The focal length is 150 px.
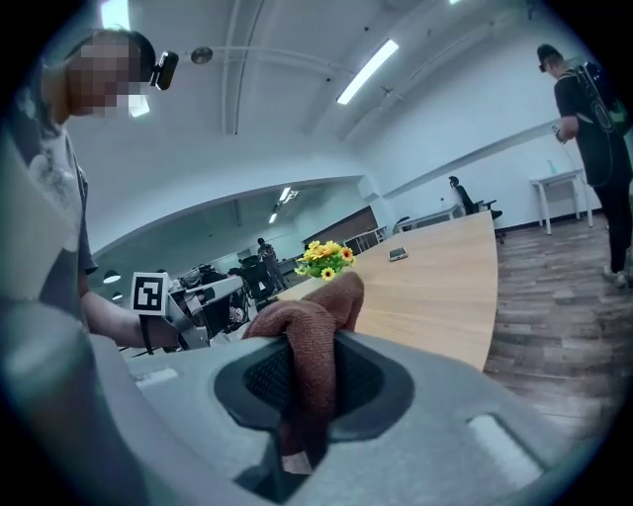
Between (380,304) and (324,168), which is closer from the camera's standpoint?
(380,304)

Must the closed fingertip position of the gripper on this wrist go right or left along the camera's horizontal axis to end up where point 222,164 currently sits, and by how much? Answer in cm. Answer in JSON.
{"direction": "left", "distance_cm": 156.8}

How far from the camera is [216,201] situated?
6.387ft

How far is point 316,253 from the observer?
1.457ft

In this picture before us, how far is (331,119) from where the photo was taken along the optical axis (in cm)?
253.9

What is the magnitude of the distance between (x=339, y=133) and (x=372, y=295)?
4133 mm

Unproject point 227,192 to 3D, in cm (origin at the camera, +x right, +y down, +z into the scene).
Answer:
(-139.8, -94.7, 198.1)

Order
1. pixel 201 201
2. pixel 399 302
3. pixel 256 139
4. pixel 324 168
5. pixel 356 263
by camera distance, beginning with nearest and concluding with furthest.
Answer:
pixel 399 302 < pixel 356 263 < pixel 201 201 < pixel 256 139 < pixel 324 168

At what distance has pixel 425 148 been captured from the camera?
83.62 inches

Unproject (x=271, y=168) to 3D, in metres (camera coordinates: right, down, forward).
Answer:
(-0.837, -1.504, 2.343)

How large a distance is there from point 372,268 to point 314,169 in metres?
2.783

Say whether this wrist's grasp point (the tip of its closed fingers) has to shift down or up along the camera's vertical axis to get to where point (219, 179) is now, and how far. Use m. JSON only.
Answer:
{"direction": "up", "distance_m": 1.216}

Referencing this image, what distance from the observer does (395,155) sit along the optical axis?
268.4cm

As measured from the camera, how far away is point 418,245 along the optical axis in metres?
0.634

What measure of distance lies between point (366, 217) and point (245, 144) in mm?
3498

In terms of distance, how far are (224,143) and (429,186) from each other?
396.8 centimetres

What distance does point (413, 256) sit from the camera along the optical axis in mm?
524

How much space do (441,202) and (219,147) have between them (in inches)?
144.78

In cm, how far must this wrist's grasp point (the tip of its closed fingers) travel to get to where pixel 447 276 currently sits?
35.5

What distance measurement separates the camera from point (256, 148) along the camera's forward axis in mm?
2241

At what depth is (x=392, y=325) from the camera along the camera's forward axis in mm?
224

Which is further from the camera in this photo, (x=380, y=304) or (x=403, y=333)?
(x=380, y=304)

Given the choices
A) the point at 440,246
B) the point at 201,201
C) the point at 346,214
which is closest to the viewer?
the point at 440,246

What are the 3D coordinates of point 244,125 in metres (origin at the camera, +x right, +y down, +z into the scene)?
(-1.330, -2.311, 2.001)

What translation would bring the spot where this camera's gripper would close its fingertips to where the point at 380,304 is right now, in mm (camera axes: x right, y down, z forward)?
(143, 61, 201)

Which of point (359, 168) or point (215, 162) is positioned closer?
point (215, 162)

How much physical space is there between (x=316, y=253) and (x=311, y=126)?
3.427m
